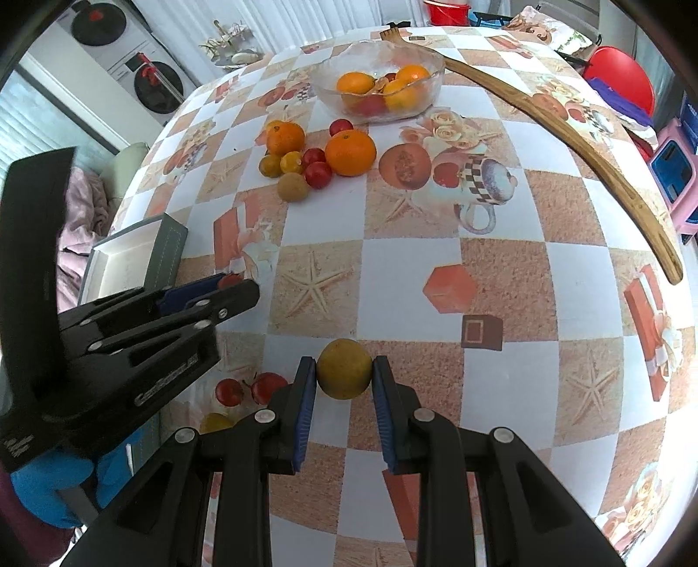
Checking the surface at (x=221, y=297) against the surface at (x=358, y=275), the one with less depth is the surface at (x=221, y=297).
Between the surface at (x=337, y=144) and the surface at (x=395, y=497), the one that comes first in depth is the surface at (x=395, y=497).
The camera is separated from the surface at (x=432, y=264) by 15.8 centimetres.
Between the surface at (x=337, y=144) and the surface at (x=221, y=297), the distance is 13.3 centimetres.
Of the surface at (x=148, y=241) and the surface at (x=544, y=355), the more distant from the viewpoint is the surface at (x=148, y=241).
